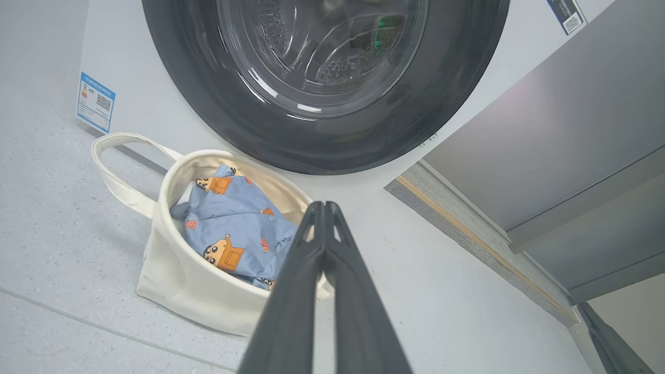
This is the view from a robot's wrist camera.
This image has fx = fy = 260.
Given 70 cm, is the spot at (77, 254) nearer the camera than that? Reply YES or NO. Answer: YES
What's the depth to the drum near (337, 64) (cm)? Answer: approximately 43.6 cm
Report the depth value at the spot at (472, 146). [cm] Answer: approximately 142.8 cm
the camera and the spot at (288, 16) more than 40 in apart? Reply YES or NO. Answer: NO
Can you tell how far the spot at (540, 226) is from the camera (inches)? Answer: approximately 63.6 in
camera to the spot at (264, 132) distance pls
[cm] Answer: approximately 45.2 cm
